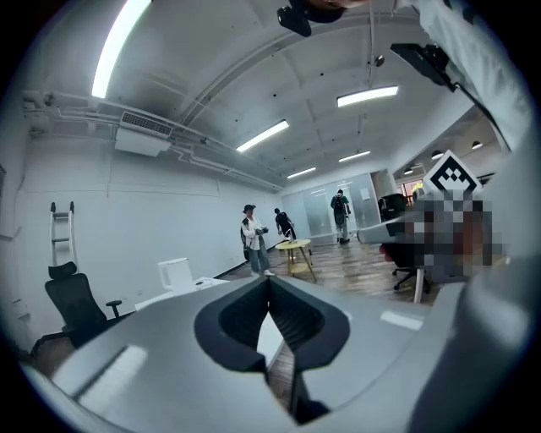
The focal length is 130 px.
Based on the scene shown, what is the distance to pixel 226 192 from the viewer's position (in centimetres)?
331.6

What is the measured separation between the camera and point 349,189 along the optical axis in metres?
4.31

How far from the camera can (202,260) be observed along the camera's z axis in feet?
7.85

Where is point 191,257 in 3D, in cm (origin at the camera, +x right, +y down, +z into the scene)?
(-150.0, 81.5, 220.1)

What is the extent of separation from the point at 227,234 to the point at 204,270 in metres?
1.04

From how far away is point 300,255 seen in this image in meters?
3.19

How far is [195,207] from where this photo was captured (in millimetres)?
2497

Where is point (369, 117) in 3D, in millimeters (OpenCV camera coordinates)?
(2811, -2722, 2456)

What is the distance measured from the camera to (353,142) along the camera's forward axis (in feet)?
12.24

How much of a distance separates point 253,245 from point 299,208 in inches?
137.83

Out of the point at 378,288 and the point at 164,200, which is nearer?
the point at 378,288

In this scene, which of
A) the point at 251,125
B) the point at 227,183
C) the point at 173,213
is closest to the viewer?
the point at 173,213

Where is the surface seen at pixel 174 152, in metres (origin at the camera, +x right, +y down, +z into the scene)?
(-1.987, -1.337, 2.177)

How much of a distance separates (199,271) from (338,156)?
5799mm

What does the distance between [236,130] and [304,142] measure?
219.0cm

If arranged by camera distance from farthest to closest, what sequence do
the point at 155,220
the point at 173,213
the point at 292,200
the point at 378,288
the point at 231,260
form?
the point at 292,200 > the point at 231,260 > the point at 173,213 > the point at 155,220 > the point at 378,288

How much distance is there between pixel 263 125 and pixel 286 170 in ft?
9.47

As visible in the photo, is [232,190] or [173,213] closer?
[173,213]

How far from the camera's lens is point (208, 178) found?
290.1cm

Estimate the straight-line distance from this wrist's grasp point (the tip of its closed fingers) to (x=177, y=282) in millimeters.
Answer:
801

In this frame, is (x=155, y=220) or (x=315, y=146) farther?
(x=315, y=146)

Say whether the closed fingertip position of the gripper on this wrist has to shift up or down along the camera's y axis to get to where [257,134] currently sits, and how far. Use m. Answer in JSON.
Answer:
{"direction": "up", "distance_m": 1.487}

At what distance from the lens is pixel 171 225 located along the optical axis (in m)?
1.99

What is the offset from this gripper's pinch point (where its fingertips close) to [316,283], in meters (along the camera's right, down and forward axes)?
(0.704, 0.958, 1.588)

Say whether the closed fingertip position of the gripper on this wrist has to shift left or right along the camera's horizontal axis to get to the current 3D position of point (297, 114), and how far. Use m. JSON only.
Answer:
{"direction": "right", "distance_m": 0.666}

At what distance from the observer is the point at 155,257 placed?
5.405 feet

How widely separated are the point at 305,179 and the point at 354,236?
2.87 meters
